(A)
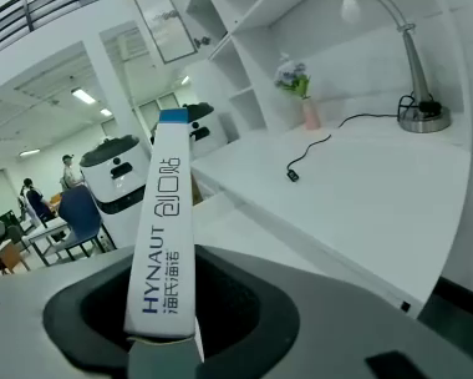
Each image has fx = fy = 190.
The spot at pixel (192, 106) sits 4.2 ft from the camera.
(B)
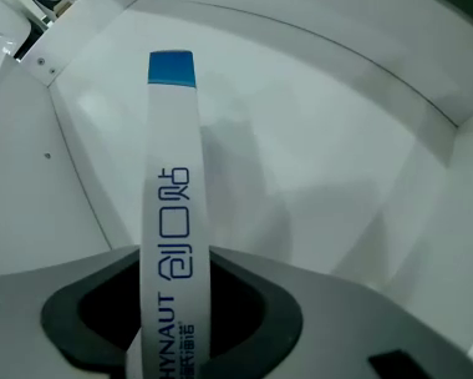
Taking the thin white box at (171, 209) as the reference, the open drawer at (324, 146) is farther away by 0.2 ft.
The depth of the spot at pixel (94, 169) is 0.5 ft.
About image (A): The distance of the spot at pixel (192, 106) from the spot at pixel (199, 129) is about 0.6 ft.
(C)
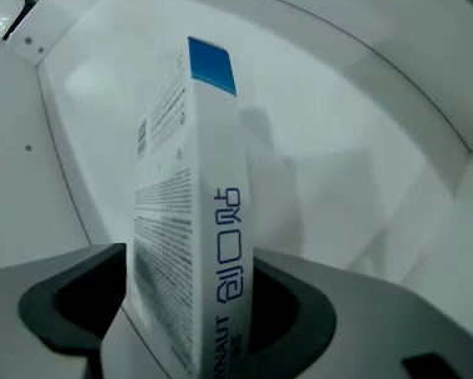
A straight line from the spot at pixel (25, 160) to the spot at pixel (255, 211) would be 0.7 ft long.
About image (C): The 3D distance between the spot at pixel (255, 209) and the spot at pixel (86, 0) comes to 1.4 ft.
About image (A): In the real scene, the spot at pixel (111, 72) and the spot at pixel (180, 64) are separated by 4.3 ft, point to point.
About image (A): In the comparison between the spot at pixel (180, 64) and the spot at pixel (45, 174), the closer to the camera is the spot at pixel (180, 64).
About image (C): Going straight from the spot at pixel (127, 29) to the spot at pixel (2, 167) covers 0.7 ft.
